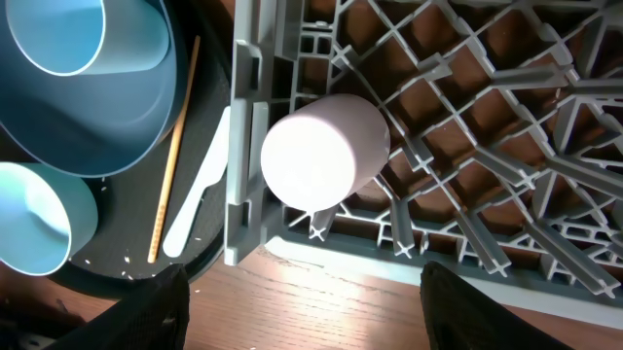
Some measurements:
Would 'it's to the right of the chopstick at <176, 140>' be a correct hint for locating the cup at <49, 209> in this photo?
No.
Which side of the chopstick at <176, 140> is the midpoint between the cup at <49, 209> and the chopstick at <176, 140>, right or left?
Left.
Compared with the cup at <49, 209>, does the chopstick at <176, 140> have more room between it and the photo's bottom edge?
Yes.
